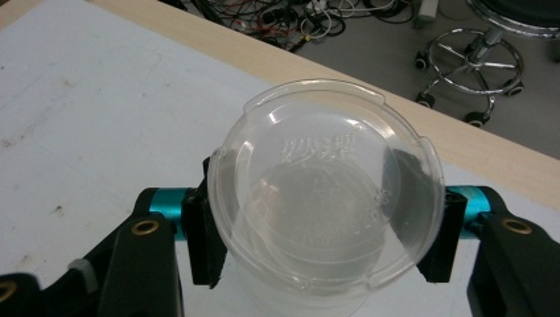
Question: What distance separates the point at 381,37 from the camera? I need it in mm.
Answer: 1314 millimetres

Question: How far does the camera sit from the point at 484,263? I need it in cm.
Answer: 6.6 centimetres

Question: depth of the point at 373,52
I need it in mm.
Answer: 1277 millimetres

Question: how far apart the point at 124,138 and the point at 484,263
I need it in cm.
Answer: 34.8 centimetres

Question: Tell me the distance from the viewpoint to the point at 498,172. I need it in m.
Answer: 0.309 metres

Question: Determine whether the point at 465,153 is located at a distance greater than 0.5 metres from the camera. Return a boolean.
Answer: False

